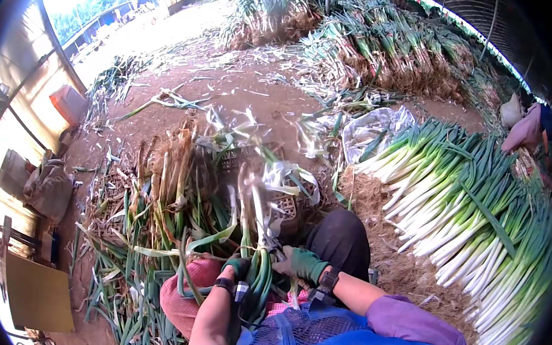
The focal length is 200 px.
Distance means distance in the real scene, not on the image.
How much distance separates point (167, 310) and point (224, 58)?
2214 mm

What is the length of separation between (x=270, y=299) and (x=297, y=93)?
1.377 meters

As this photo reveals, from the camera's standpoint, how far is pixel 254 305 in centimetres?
43.9

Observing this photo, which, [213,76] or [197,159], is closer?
[197,159]

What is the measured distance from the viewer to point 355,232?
1.525 feet

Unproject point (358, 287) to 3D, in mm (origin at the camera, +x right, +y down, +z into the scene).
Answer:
(187, 251, 360)

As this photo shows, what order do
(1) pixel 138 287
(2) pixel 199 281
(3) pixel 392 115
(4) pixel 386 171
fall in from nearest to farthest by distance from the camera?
1. (2) pixel 199 281
2. (1) pixel 138 287
3. (4) pixel 386 171
4. (3) pixel 392 115

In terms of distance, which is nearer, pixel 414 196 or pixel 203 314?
pixel 203 314

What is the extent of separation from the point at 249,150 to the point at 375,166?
660 millimetres

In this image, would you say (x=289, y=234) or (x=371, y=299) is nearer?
(x=371, y=299)

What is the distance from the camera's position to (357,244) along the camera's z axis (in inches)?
18.05

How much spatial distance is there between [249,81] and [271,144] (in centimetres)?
94.8

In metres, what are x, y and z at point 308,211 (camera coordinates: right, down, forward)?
(0.165, 0.198, 0.983)

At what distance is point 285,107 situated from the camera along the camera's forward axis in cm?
137.9

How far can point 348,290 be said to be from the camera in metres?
0.364

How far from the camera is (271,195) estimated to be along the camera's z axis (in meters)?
0.778

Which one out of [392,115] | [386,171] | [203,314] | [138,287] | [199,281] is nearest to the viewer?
[203,314]

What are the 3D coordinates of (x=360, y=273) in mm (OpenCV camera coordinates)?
(236, 274, 461)

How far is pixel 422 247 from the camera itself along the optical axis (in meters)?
0.618

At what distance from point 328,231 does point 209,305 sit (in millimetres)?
357

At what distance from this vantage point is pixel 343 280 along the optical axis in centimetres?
38.2

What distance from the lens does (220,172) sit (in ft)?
2.906

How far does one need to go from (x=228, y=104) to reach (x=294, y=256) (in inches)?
48.91
